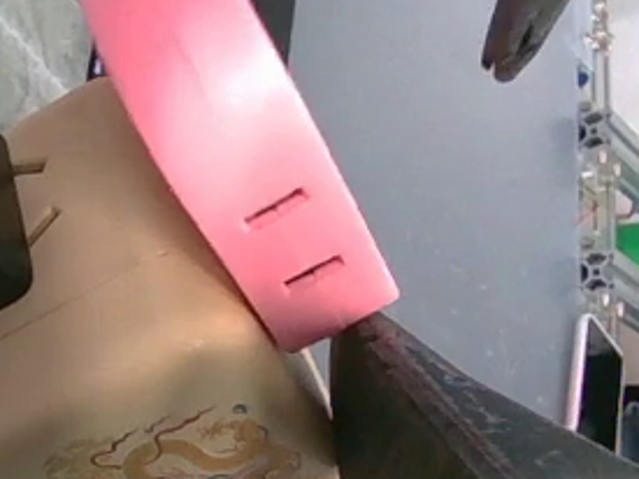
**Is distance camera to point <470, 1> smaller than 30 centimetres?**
No.

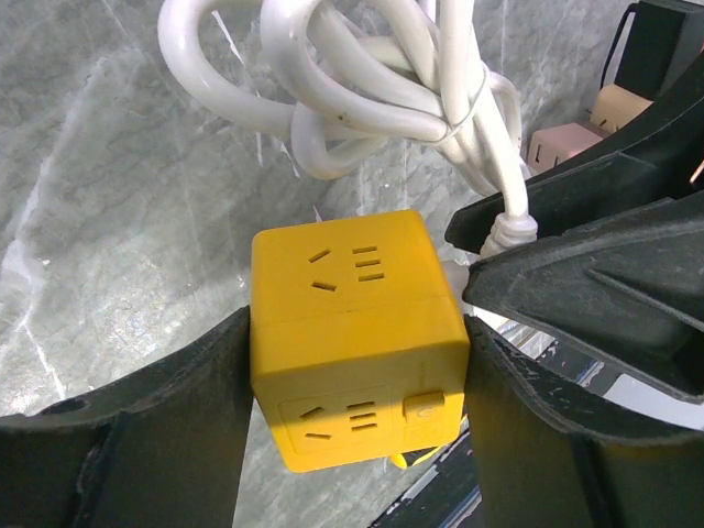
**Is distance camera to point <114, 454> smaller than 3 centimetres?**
No.

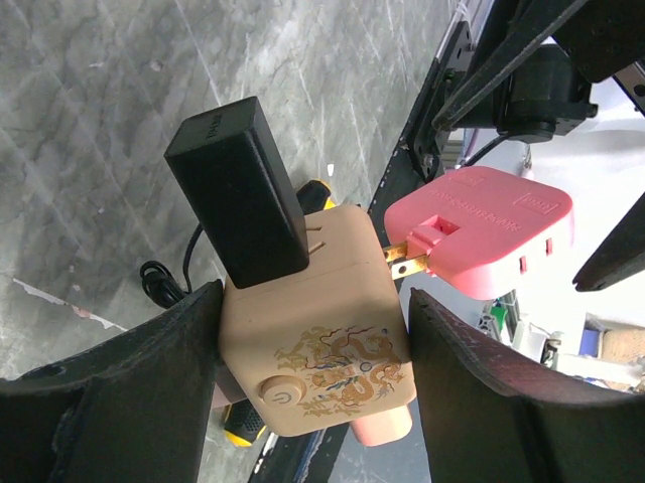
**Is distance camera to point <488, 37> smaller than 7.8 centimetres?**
No.

